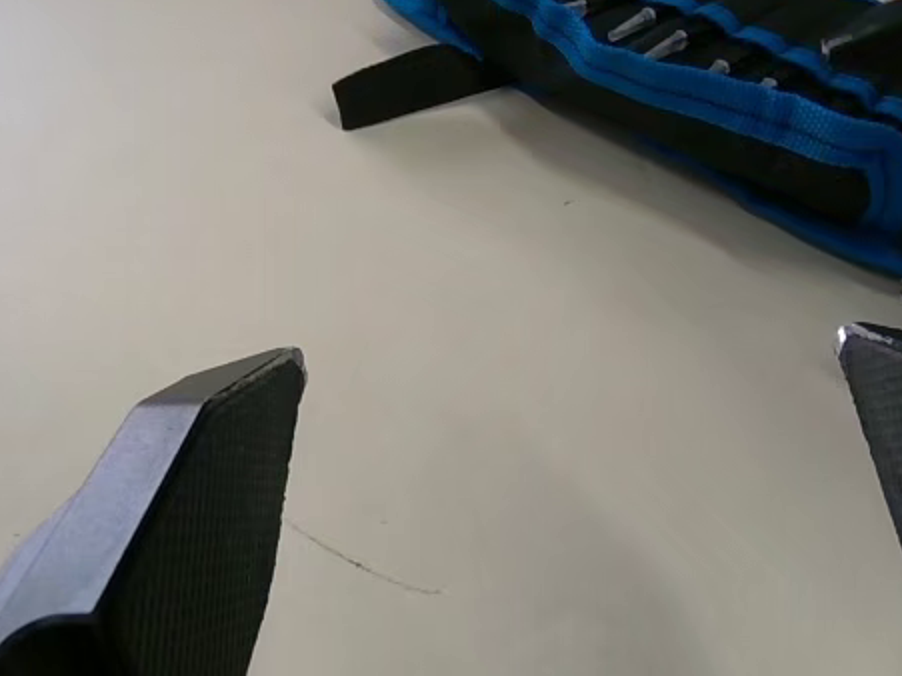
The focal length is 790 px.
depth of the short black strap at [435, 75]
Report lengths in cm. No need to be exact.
I'd estimate 23 cm.
